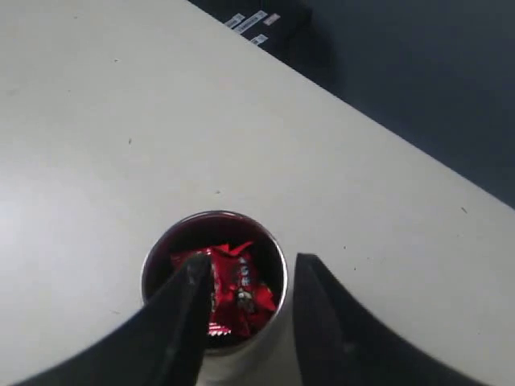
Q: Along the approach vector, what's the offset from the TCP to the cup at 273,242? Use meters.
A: 0.062 meters ahead.
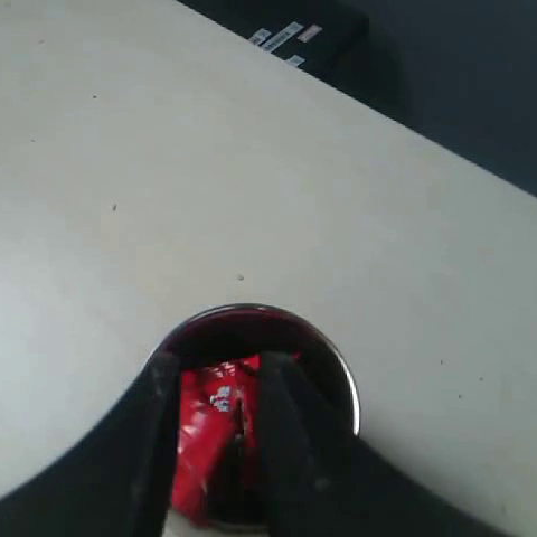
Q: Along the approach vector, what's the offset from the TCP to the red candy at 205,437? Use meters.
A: 0.018 meters ahead.
